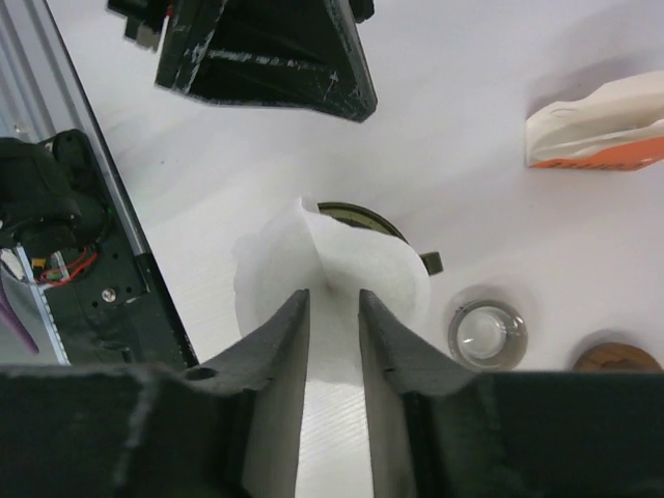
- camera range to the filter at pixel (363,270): 0.26 meters
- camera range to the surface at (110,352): 0.44 meters
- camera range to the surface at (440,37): 0.46 meters
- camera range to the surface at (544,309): 0.45 meters
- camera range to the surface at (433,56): 0.46 meters
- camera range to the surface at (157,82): 0.13 meters
